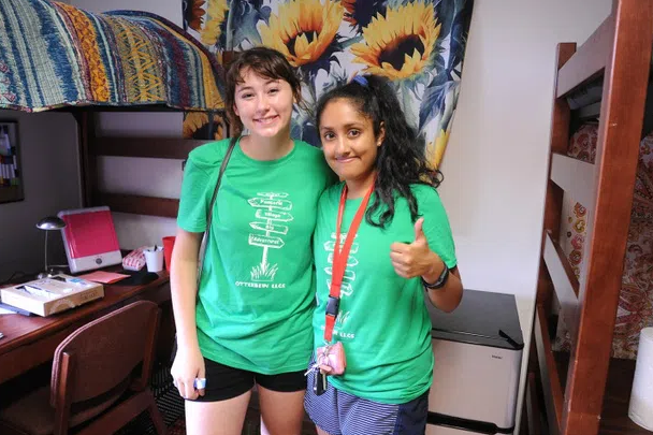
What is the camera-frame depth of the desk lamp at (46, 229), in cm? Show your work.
Opposite edges: (49, 216), (54, 276)
True size across the view ≈ 26.5 cm
Apparent size = √((54 − 49)² + (276 − 216)²) = 60 px
Focal length ≈ 420 px
Depth = focal length × true size ÷ apparent size = 420 × 26.5 ÷ 60 = 185.5 cm
